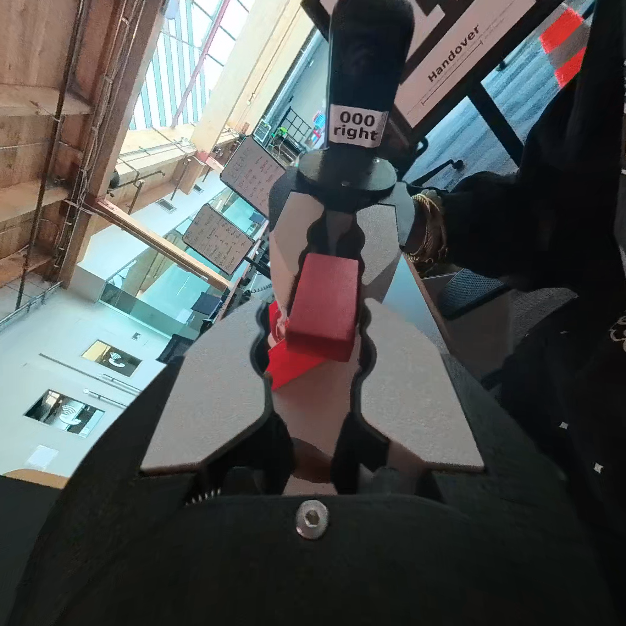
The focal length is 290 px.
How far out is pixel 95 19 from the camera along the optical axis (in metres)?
3.161

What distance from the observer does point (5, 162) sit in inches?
131.09

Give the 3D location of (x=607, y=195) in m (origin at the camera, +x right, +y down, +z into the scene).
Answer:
(0.230, -0.090, 0.225)

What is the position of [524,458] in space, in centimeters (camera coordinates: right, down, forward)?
(4.6, 3.2, 6.1)

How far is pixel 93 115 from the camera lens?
3.663m

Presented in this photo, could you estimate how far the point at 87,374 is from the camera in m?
4.534

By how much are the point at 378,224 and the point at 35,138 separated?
509.1 cm

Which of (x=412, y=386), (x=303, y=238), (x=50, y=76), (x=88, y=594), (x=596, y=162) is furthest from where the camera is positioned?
(x=50, y=76)

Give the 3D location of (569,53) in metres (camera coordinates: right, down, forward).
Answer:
(0.857, -0.861, 0.978)

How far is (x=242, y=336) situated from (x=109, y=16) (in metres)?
4.867

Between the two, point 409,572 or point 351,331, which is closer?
point 409,572

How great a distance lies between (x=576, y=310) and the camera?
0.274m

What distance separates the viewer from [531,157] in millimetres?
268

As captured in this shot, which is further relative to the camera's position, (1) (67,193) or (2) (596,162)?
(1) (67,193)

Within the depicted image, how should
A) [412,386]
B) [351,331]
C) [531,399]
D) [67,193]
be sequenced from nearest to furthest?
[412,386] → [351,331] → [531,399] → [67,193]

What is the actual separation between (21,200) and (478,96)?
4.991 metres

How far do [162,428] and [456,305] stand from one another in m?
0.453

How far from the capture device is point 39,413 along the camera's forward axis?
12.683ft

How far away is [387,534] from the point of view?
0.151ft

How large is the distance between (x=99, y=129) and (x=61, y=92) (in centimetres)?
102.1

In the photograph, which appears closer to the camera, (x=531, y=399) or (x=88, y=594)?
(x=88, y=594)

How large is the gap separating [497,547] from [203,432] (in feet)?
0.200

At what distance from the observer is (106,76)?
11.169 ft
